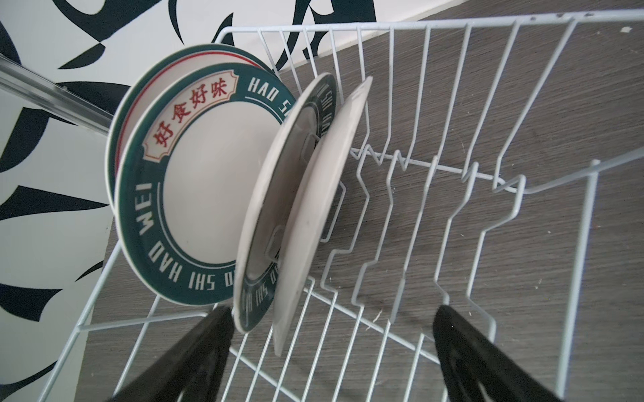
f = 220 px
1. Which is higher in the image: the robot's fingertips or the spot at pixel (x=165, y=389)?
The robot's fingertips are higher in the image.
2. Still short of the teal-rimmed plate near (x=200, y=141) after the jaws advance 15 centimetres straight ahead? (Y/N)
N
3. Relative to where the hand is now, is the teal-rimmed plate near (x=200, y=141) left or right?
For the teal-rimmed plate near (x=200, y=141), it's left.
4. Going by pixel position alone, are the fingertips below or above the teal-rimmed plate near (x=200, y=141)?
In the shot, the fingertips are below the teal-rimmed plate near (x=200, y=141).
